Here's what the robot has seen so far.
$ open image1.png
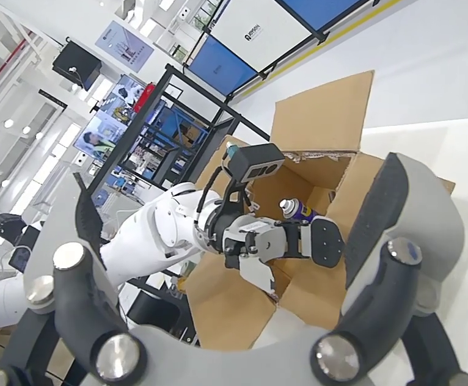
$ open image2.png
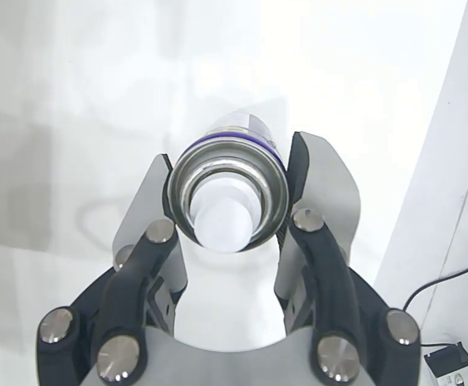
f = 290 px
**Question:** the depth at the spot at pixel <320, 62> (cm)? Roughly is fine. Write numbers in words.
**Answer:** Eighteen centimetres

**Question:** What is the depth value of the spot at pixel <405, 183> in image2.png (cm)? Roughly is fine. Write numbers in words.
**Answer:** Twenty-one centimetres

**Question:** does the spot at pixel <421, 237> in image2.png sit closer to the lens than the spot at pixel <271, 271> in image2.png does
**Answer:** No

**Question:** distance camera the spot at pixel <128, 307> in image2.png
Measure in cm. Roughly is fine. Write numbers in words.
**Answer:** Seven centimetres

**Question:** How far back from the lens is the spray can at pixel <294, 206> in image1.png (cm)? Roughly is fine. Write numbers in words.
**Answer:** Fifty-eight centimetres

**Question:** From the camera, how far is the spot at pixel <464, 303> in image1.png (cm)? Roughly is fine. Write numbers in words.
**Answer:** Thirty-six centimetres

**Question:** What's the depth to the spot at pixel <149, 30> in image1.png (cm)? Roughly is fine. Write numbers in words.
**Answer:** Five hundred thirty centimetres

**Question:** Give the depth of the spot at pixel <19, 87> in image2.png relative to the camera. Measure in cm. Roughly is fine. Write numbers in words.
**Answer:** Twenty-one centimetres

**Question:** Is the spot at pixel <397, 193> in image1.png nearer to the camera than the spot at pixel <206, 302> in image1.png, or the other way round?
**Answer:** The spot at pixel <397, 193> in image1.png

